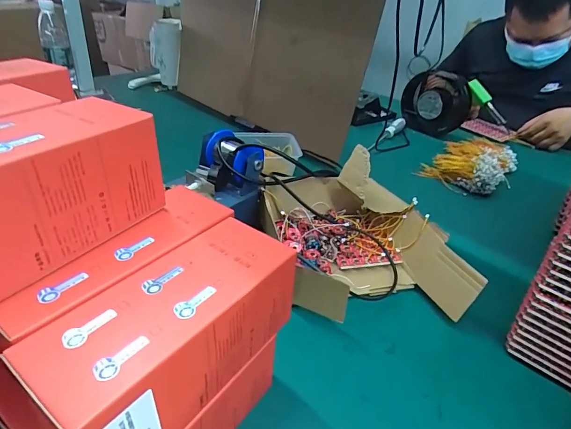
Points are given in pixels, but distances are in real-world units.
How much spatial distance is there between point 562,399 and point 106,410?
1.452 ft

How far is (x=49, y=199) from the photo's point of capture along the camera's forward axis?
0.239 m

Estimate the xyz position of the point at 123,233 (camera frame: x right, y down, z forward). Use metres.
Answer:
(-0.132, 0.015, 0.299)

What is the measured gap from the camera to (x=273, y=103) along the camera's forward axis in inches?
58.25

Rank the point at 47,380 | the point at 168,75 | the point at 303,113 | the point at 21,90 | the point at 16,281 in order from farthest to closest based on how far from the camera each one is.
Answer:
the point at 303,113 > the point at 168,75 > the point at 21,90 > the point at 16,281 > the point at 47,380

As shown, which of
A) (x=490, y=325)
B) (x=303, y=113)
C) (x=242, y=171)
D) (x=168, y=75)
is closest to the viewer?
(x=490, y=325)

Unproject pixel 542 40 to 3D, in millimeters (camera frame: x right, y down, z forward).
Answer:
(619, -419, 885)

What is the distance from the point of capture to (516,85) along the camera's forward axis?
103.3 centimetres

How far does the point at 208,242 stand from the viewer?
0.301 m

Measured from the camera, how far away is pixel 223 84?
4.480ft

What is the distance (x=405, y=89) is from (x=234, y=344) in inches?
35.38

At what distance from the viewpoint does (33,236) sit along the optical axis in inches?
9.37

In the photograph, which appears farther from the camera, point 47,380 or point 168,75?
point 168,75

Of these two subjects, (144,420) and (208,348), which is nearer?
(144,420)

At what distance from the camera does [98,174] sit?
0.866ft

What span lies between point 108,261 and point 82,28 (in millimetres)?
1130

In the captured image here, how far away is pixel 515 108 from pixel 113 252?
3.789ft

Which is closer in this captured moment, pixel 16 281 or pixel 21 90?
pixel 16 281

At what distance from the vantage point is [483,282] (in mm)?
425

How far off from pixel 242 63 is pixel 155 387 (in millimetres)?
1145

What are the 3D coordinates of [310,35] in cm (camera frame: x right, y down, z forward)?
(6.9, -49.4, 101.4)

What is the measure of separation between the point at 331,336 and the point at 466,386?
151 mm

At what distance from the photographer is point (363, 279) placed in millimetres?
502
